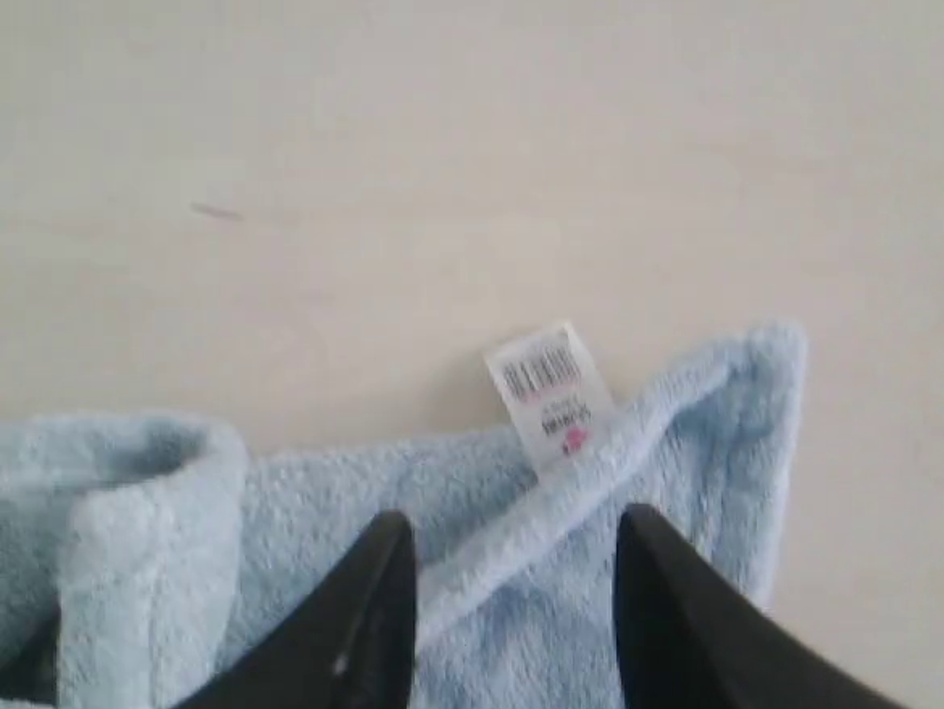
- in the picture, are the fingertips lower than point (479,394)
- yes
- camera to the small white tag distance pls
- 9.2 inches
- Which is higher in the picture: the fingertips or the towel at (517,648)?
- the fingertips
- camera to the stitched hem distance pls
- 8.9 inches
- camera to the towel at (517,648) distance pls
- 8.5 inches
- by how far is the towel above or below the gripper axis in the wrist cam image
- down: 3.1 inches
